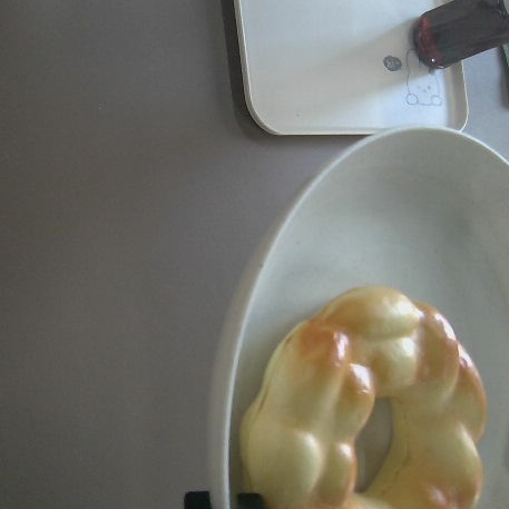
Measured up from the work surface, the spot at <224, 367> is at 24.7 cm.
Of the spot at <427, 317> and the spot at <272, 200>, the spot at <427, 317> is higher.
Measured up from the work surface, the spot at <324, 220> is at 23.3 cm.
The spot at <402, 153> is 24.6 cm above the work surface.
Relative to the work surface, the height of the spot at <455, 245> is 23.3 cm.
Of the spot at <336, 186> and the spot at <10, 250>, the spot at <10, 250> is lower.
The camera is 37.3 cm above the work surface.
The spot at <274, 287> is 23.5 cm above the work surface.
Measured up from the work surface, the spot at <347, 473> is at 25.3 cm.
